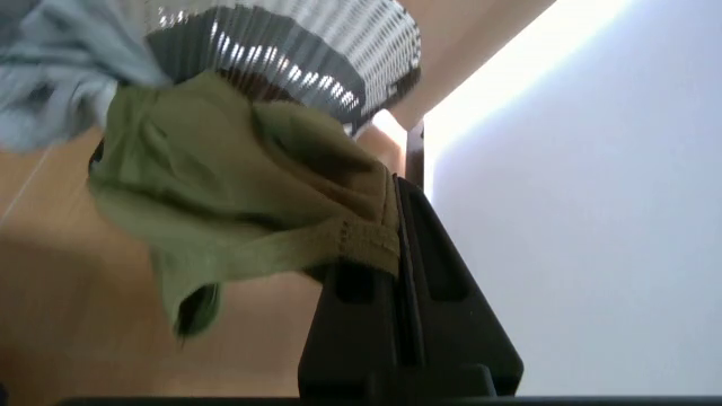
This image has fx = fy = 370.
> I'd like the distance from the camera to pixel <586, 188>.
About 24.8in from the camera.
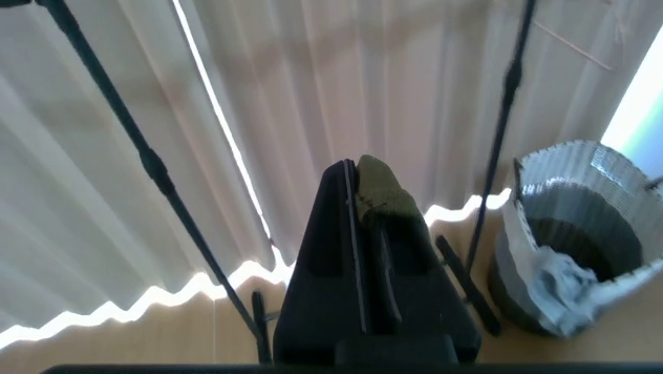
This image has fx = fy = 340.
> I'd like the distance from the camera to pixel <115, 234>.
About 42.6in from the camera.
